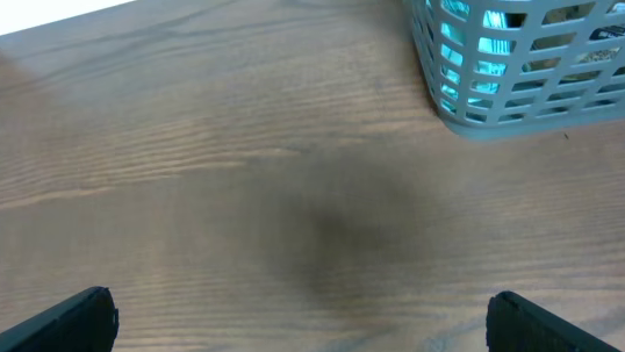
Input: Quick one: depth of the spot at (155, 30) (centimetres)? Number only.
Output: 55.5
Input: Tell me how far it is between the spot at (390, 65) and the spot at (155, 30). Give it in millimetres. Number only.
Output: 357
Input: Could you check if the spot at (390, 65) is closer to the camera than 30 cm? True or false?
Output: False.
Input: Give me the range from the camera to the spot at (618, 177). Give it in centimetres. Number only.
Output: 33.2
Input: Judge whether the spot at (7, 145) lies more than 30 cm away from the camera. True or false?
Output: True.
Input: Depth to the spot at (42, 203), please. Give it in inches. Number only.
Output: 17.3
